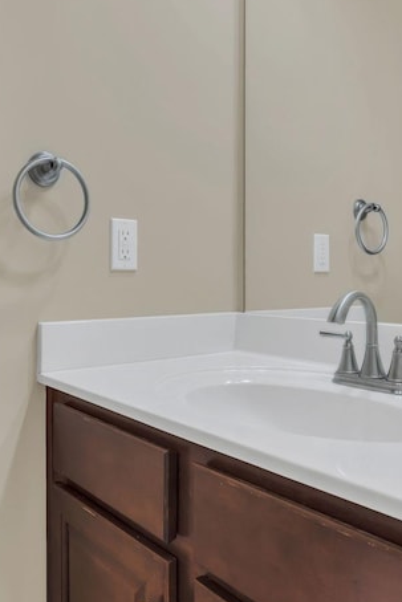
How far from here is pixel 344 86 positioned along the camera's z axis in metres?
1.41

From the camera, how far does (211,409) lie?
44.9 inches

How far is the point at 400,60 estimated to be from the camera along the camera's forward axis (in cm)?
127

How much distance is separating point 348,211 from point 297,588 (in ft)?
2.99

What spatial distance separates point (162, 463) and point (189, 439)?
8 cm

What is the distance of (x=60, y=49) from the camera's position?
48.9 inches

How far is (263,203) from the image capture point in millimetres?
1567

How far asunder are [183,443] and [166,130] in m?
0.83

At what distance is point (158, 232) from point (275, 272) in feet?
1.07

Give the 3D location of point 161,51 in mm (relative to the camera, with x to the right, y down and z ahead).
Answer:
(-97, -598, 1409)

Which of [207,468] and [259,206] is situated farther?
[259,206]

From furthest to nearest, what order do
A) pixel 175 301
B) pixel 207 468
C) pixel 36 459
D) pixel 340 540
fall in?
pixel 175 301, pixel 36 459, pixel 207 468, pixel 340 540

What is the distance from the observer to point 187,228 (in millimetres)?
1476

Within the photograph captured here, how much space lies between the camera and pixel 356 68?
1.37 m

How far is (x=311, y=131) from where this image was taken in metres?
1.48

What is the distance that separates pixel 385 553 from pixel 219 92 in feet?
4.03

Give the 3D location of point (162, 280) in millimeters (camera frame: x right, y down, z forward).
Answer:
(-95, -51, 1436)

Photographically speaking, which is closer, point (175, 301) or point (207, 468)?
point (207, 468)

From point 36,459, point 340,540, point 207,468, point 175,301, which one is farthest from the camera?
point 175,301

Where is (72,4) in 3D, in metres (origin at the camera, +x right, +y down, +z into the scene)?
(-0.28, -0.64, 1.25)

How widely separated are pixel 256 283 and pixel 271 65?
56cm

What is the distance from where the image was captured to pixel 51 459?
4.05 feet

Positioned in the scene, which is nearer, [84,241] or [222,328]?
[84,241]
